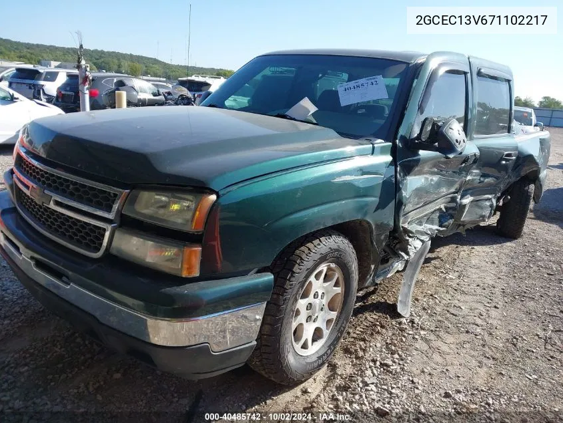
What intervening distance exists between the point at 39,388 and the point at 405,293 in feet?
7.96

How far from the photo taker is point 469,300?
3.84 meters

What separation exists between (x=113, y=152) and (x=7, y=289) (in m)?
1.90

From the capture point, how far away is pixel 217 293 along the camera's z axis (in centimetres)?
183

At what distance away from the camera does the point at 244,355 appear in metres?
2.05

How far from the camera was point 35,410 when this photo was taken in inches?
84.2

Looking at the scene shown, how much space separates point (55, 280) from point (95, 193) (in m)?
0.45

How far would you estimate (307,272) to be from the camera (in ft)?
7.25

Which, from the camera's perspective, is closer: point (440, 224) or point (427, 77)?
point (427, 77)

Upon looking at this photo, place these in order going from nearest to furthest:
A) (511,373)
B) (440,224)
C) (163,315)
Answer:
1. (163,315)
2. (511,373)
3. (440,224)

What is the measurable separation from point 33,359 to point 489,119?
4.00m

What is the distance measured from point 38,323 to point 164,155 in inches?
64.5

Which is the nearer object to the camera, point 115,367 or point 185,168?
point 185,168

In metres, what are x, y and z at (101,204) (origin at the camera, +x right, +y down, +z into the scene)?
(-0.79, -0.03, 1.98)

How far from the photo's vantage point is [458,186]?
3.68 metres

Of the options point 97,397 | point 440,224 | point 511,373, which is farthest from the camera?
point 440,224

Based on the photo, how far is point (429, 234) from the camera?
11.2 feet

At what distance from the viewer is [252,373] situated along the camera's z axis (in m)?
2.56

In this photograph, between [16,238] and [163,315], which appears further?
[16,238]

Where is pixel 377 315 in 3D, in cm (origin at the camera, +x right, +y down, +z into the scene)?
(72, 77, 338)

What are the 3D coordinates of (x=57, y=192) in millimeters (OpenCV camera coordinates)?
(-1065, -92, 2150)

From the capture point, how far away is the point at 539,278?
175 inches

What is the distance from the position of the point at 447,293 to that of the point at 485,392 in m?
1.39
